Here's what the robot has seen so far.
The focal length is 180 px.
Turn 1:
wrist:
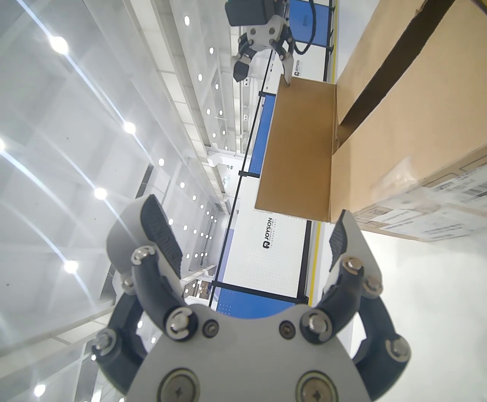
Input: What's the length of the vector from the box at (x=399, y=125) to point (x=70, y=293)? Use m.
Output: ~9.53 meters.
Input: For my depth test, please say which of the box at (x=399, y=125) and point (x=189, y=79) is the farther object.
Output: Point (x=189, y=79).
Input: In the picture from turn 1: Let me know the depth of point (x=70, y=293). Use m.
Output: ~6.13 meters.
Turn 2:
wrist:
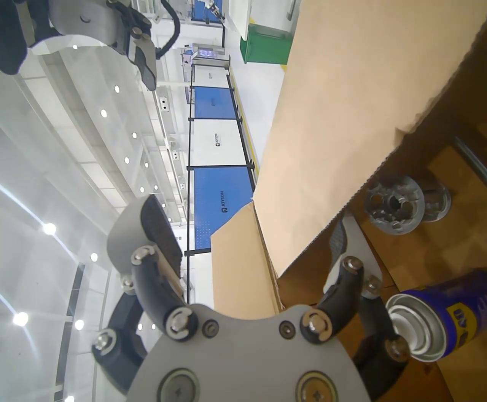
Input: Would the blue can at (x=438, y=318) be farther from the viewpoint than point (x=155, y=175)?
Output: No.
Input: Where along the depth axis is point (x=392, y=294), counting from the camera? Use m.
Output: ~0.21 meters.
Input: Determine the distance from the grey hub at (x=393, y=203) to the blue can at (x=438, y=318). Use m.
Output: ~0.10 meters.
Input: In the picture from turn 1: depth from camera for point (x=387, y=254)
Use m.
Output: ~0.35 meters.
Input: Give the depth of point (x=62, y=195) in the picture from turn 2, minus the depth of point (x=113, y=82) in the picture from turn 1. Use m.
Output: 0.96 meters.
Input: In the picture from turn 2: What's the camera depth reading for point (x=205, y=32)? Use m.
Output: ~5.40 meters.
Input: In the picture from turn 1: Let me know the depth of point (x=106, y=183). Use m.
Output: ~6.50 meters.
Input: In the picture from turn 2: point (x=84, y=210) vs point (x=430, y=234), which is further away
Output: Point (x=84, y=210).
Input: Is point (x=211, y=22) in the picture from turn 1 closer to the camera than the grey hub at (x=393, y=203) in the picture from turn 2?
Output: No.
